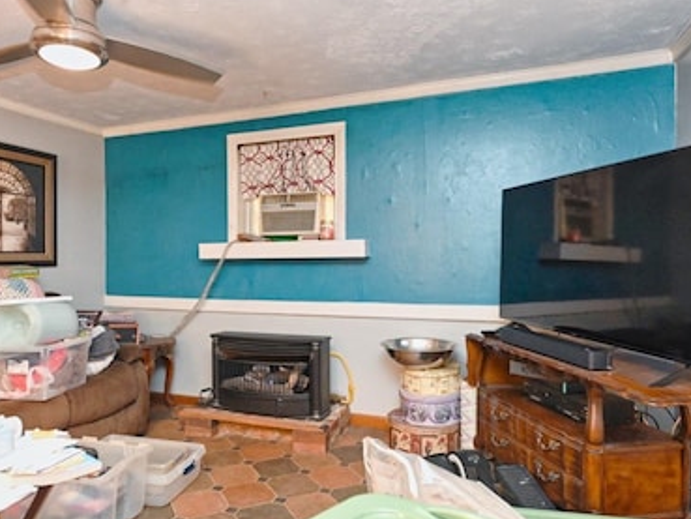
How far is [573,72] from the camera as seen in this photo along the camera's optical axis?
3.10 m

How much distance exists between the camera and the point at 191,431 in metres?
3.24

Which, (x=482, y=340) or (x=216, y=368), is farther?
(x=216, y=368)

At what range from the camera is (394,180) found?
3.45 meters

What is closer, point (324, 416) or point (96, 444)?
point (96, 444)

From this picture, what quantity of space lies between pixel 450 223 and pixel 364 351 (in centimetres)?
105

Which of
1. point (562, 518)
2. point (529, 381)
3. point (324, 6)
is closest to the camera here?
point (562, 518)

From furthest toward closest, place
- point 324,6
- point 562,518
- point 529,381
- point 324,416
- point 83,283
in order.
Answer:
1. point 83,283
2. point 324,416
3. point 529,381
4. point 324,6
5. point 562,518

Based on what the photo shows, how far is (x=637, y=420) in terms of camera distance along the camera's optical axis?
222 cm

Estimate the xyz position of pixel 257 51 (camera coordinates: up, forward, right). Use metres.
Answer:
(1.13, 2.63, -0.49)

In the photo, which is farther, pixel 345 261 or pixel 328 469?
pixel 345 261

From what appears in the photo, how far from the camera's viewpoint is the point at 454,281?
336 centimetres

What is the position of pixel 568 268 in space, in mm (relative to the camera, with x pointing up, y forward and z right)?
(-40, 2422, 1004)

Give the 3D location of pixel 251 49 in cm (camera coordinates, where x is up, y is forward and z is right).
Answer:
(113, 260, -52)

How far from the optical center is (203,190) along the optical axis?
3835mm

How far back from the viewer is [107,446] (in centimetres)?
234

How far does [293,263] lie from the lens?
3662mm

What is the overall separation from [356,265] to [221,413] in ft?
4.47

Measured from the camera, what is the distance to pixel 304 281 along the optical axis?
12.0 ft

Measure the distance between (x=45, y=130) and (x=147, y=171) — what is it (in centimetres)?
81

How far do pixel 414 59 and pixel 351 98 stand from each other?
27.6 inches

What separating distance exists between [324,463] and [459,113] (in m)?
2.33

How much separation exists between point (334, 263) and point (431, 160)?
3.19ft
